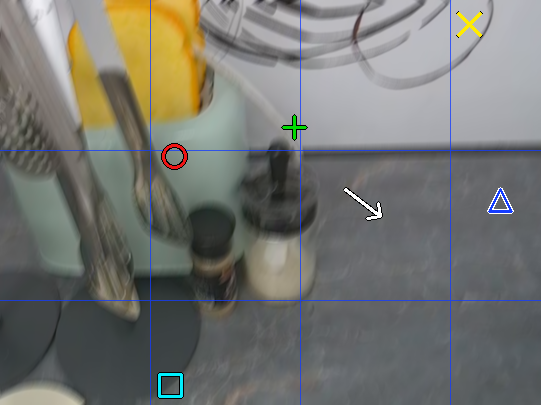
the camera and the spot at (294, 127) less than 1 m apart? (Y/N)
Y
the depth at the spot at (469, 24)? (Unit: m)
0.550
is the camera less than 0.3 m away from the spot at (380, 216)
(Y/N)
N
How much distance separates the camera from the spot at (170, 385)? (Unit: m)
0.402
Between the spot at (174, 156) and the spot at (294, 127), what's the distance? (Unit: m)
0.267
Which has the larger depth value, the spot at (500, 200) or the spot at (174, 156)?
spot at (500, 200)
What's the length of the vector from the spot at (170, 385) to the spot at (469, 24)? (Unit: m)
0.440
